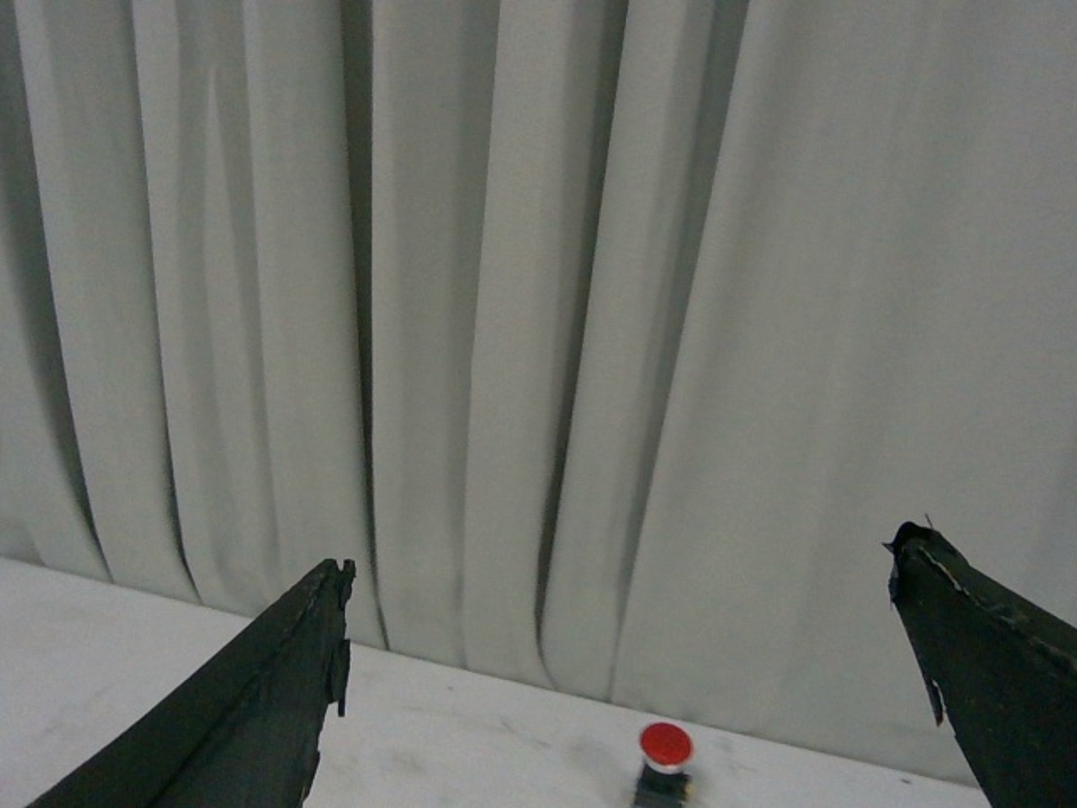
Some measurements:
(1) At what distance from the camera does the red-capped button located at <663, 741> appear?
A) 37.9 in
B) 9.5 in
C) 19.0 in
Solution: C
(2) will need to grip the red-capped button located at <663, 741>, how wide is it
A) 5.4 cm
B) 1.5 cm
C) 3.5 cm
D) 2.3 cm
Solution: C
